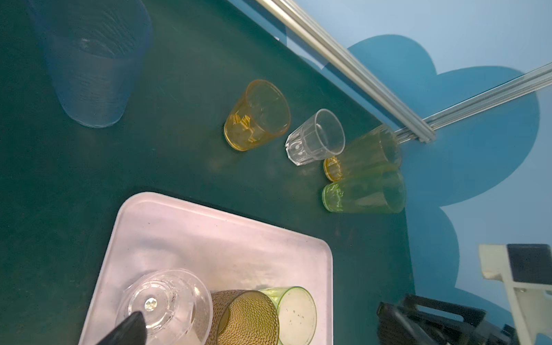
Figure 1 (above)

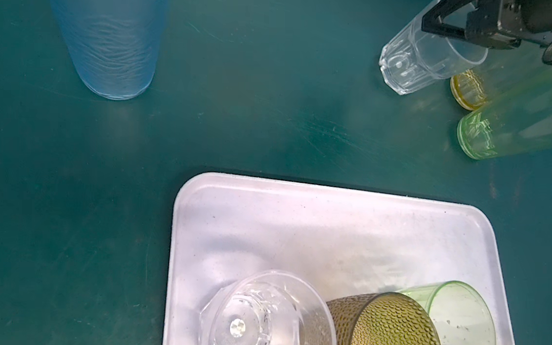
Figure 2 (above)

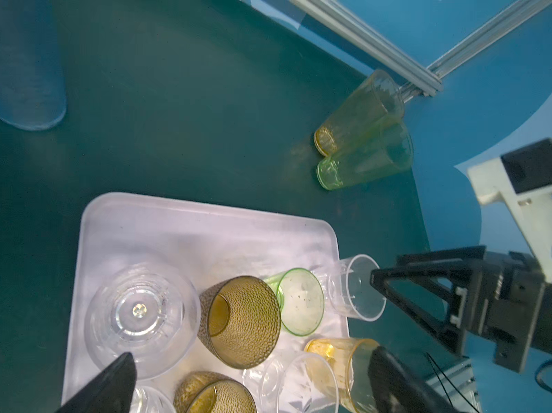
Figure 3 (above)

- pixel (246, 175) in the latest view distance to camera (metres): 0.36
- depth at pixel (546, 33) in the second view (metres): 0.25
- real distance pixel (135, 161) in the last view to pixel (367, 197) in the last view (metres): 0.46
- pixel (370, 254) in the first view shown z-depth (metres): 0.57
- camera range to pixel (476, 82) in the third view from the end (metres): 0.69
